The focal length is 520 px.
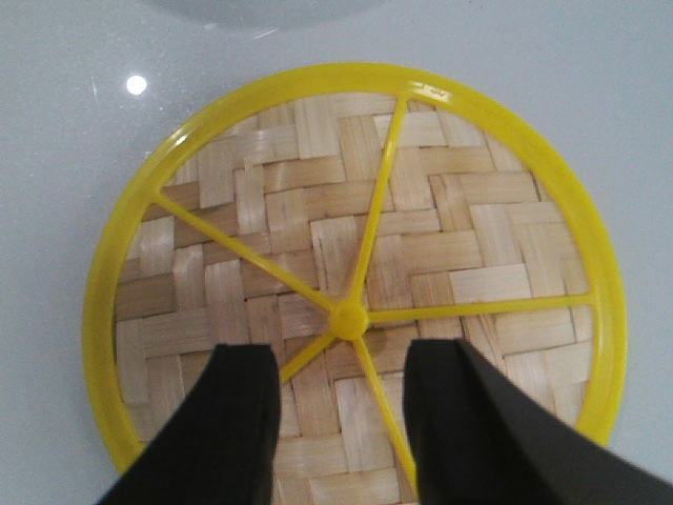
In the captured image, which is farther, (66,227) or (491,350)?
(66,227)

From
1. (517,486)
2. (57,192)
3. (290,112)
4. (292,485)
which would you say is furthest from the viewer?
(57,192)

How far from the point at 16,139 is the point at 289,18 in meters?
0.14

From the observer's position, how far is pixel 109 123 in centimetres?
24.6

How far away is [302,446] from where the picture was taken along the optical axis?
0.19 m

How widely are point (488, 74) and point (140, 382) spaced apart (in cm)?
20.4

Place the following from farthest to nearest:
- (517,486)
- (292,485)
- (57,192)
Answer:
(57,192) → (292,485) → (517,486)

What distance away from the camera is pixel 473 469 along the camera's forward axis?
7.7cm

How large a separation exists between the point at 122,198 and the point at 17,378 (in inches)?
3.70

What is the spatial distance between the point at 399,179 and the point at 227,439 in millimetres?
145

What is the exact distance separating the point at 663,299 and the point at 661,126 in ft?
0.26

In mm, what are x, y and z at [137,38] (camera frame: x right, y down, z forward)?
(-94, -97, 251)

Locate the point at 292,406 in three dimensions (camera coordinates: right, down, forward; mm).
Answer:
(-15, 61, 192)

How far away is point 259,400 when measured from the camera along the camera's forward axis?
9.0 centimetres

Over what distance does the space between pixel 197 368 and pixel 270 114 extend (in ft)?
0.35

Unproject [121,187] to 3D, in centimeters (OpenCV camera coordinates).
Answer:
(-9.8, -2.4, 24.2)

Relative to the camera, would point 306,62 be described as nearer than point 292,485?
No

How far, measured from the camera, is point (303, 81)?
0.22 m

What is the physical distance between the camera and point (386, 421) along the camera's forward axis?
0.19 metres

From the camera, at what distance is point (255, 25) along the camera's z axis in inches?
9.86

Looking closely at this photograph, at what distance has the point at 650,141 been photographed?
9.46 inches

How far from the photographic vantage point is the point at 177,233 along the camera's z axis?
0.698 ft
